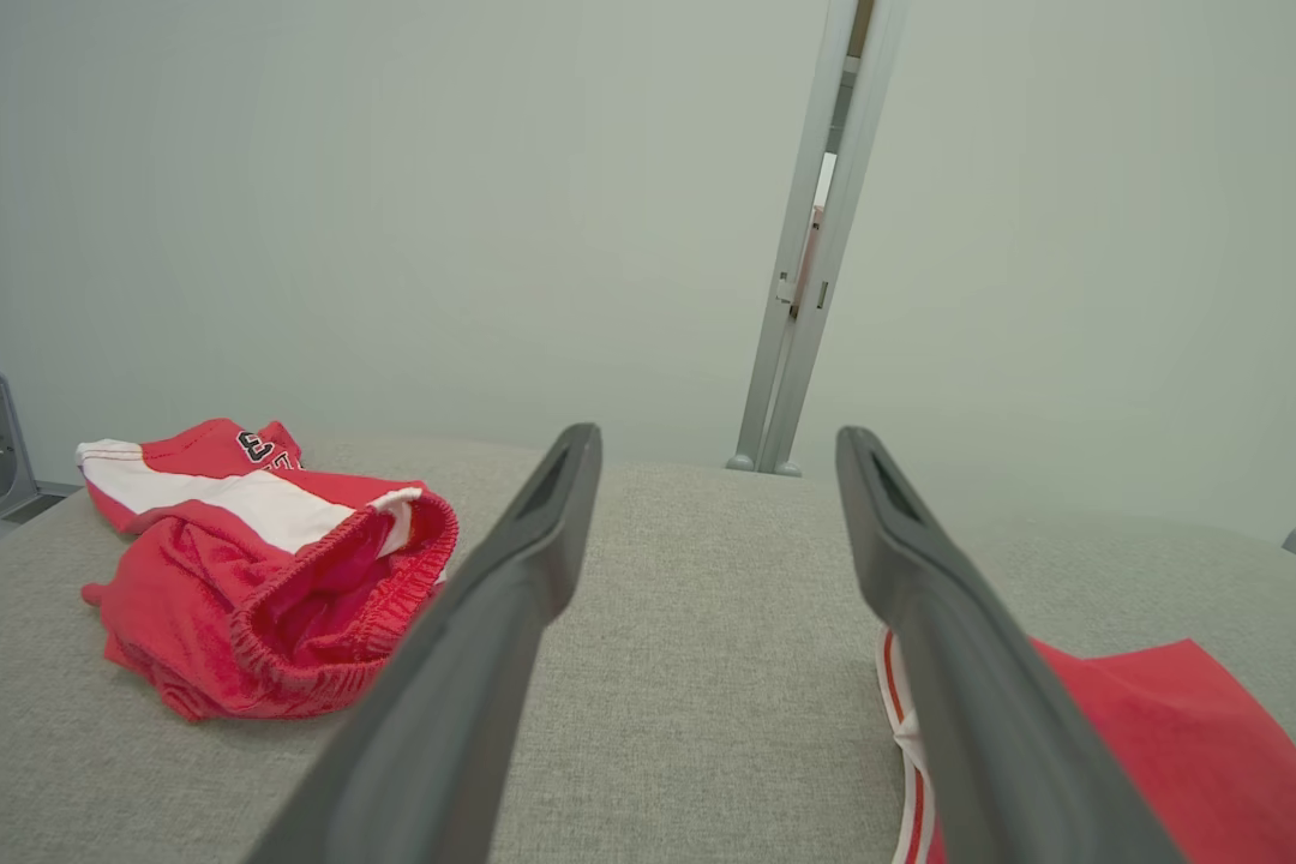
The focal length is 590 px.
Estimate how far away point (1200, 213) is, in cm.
75.5
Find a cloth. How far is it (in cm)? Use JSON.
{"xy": [270, 589], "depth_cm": 22.2}
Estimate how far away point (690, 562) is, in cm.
37.4
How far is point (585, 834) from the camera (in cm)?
21.8
